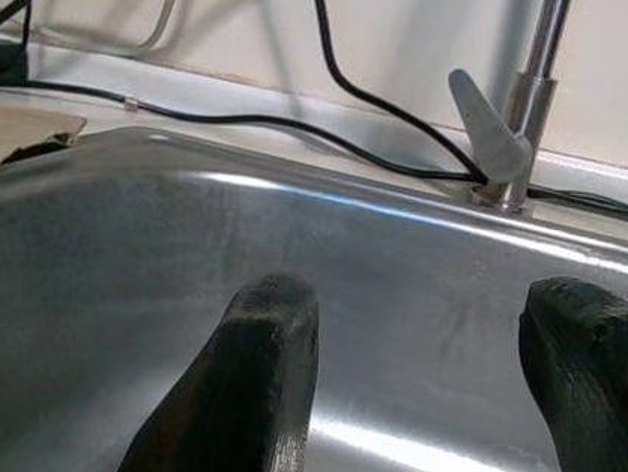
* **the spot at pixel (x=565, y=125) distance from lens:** 17.1 in
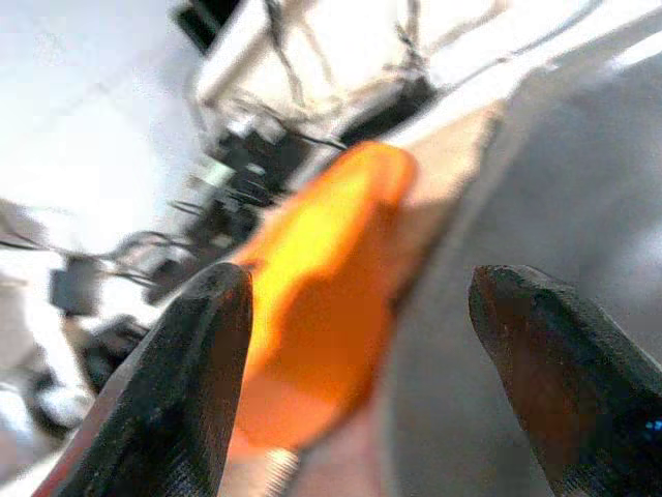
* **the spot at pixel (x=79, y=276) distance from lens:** 10.8 in
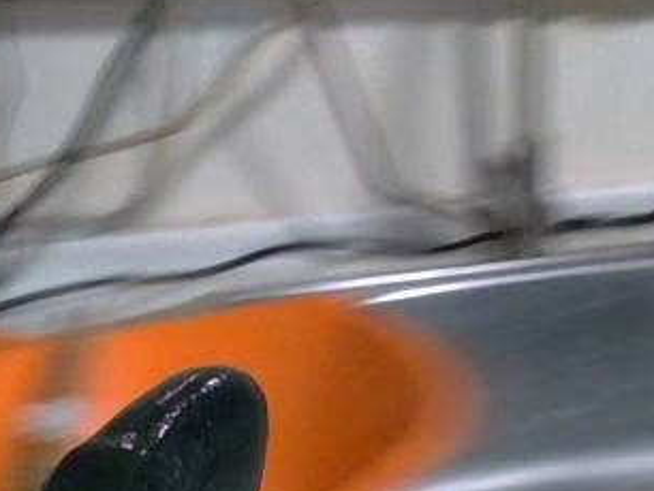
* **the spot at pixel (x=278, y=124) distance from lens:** 27.4 in
